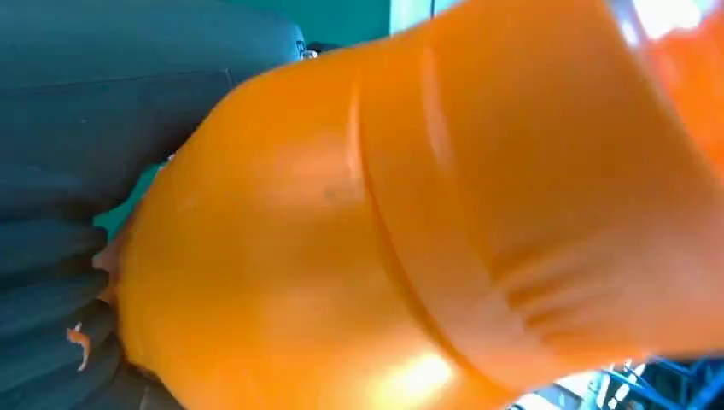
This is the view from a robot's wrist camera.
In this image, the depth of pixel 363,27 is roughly 52.7 cm.
